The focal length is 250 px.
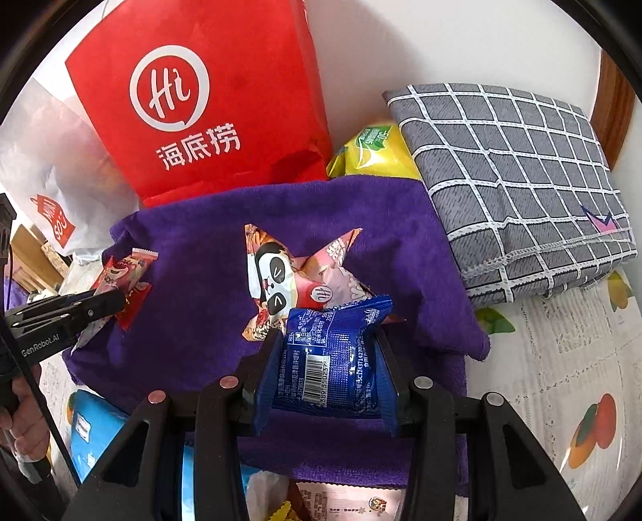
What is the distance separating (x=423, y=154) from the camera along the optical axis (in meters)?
0.176

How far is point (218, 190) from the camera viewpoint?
222mm

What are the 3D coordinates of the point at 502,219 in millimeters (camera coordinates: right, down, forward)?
(132, -40, 148)

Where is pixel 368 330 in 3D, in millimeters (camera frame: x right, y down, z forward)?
(19, 26, 108)

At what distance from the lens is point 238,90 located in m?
0.140

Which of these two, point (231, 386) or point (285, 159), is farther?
point (285, 159)

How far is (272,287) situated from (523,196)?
21.7 centimetres

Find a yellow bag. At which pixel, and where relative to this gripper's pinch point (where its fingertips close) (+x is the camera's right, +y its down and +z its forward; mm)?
(372, 152), offset (41, -146, 74)

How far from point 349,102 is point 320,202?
0.145 metres

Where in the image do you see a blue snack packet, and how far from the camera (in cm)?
[332,356], 10.0 cm

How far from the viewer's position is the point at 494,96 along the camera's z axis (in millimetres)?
173

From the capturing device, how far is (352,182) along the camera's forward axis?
19.7cm

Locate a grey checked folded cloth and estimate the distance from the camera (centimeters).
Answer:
[521,180], 16.4 centimeters

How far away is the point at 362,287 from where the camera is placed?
13.3cm

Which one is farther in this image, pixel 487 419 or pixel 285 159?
pixel 285 159

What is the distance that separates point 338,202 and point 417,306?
111 millimetres

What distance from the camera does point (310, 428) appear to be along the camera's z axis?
123 millimetres

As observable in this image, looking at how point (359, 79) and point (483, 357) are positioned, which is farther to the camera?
point (359, 79)

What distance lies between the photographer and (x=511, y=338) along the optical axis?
0.444 feet

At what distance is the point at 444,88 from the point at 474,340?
24.9 centimetres

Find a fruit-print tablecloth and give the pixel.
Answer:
(562, 380)

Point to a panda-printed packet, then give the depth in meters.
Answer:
[289, 280], 0.129 meters
